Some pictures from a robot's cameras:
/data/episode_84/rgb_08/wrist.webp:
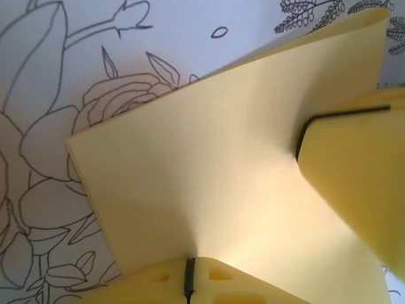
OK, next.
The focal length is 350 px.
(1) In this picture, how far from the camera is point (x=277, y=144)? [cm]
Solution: 9.6 centimetres.
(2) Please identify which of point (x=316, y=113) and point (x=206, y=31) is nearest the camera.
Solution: Point (x=206, y=31).
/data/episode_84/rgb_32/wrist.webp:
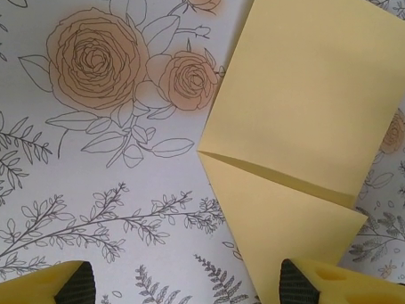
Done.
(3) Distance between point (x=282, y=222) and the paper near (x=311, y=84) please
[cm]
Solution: 7.5 centimetres.
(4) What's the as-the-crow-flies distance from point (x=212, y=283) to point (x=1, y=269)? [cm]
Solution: 9.9 centimetres.
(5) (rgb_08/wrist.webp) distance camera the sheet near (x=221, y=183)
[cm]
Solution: 8.9 centimetres.
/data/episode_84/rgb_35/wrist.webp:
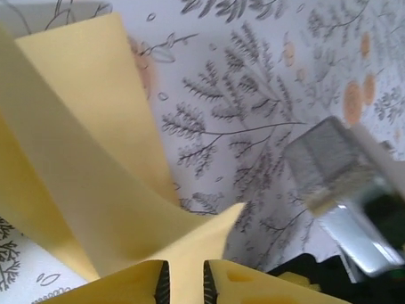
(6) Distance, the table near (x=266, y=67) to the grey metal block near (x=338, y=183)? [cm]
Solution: 10.2 centimetres.
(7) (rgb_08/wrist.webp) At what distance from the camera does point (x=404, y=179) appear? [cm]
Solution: 7.3 centimetres.
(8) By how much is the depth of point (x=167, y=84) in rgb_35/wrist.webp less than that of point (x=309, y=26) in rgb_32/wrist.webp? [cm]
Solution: 4.1 centimetres.
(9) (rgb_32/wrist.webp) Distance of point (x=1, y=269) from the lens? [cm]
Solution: 12.9 centimetres.
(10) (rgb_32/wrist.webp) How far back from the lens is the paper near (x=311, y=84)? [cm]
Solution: 18.6 centimetres.
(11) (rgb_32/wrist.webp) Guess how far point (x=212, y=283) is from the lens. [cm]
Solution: 17.8 centimetres.
